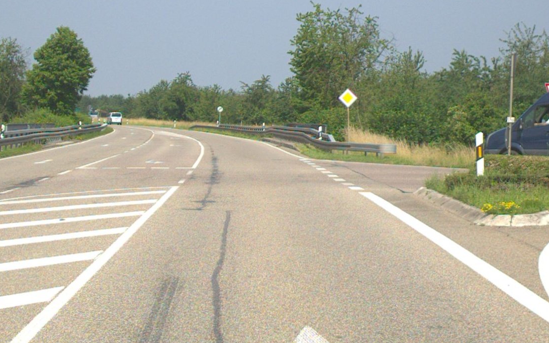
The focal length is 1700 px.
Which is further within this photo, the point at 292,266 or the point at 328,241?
the point at 328,241

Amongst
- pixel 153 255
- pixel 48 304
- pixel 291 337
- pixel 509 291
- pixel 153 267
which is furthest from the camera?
pixel 153 255

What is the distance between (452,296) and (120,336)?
13.4 ft

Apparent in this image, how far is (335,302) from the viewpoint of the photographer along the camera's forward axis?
1450cm

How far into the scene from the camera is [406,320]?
527 inches

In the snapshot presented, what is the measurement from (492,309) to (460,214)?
1327 cm

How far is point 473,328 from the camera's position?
42.7ft

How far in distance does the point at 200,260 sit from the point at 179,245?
2220mm

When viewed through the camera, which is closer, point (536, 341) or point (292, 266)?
point (536, 341)

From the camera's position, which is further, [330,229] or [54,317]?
[330,229]

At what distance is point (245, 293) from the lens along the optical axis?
15121mm

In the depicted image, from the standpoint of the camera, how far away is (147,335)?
1209 cm

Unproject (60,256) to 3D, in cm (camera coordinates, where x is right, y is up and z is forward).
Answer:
(-236, -93, 1874)

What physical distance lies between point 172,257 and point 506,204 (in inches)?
343

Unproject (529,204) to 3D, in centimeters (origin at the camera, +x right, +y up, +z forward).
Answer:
(386, -49, 2588)

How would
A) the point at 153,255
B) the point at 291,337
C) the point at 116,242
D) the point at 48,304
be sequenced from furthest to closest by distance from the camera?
the point at 116,242 > the point at 153,255 > the point at 48,304 > the point at 291,337

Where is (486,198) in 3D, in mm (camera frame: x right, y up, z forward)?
(3418, -426, 27566)

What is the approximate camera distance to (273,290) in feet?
50.5

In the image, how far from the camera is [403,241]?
21288 millimetres

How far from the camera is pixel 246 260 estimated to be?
18.5 meters

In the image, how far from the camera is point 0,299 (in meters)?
14.4

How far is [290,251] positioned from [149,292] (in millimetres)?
4994

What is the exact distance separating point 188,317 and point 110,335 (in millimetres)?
1283
